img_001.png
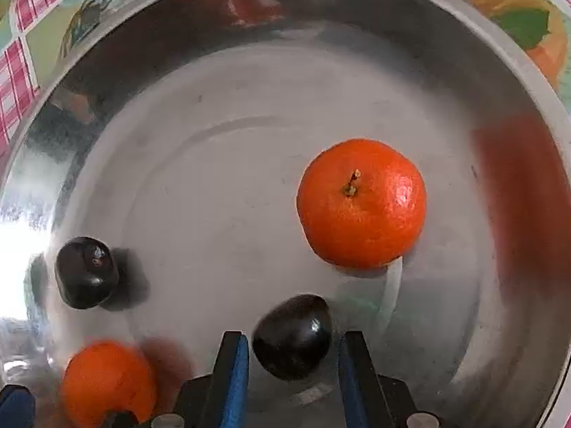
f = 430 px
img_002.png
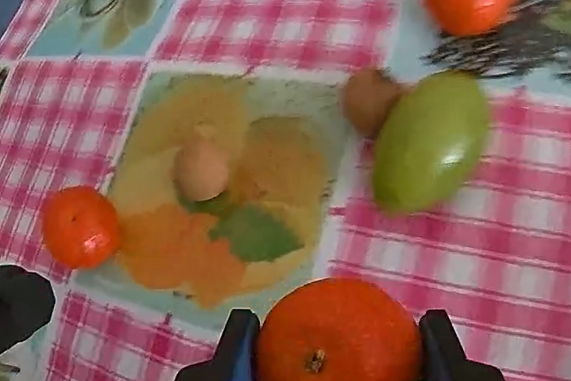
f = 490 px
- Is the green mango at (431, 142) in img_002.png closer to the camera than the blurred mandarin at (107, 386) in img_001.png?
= nope
